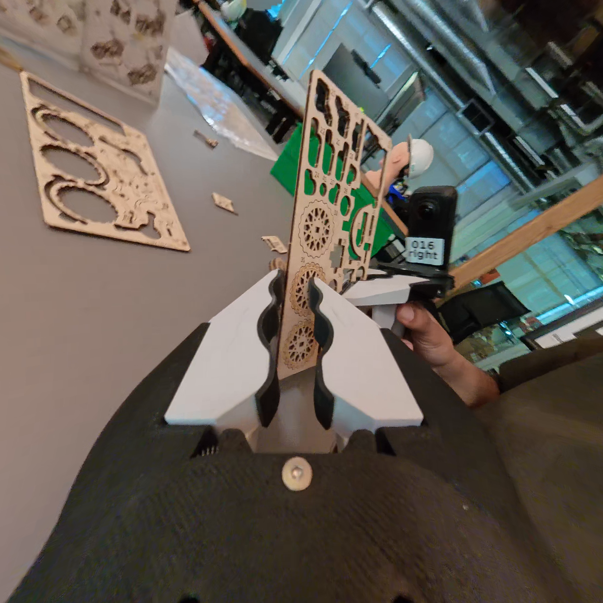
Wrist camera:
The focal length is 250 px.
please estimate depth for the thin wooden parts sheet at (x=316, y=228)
~154 millimetres
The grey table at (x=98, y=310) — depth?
~143 millimetres
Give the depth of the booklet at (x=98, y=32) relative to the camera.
~259 millimetres
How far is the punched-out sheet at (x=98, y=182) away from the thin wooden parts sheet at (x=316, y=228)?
~174 millimetres
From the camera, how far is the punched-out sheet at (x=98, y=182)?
~192 millimetres
